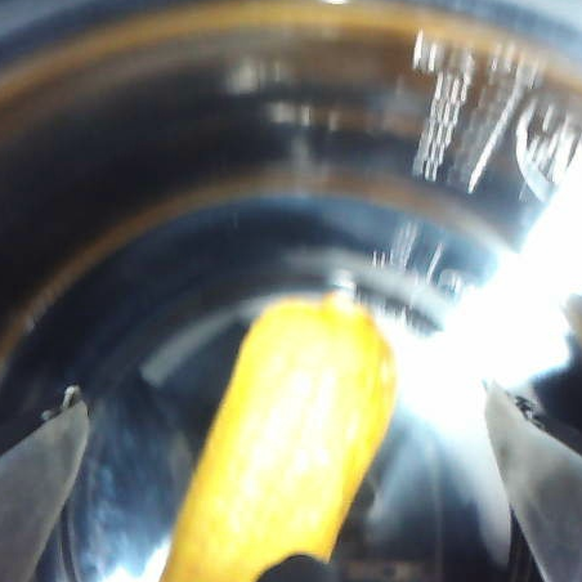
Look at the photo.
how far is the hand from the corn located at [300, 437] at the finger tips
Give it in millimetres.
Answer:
Around 13 millimetres.
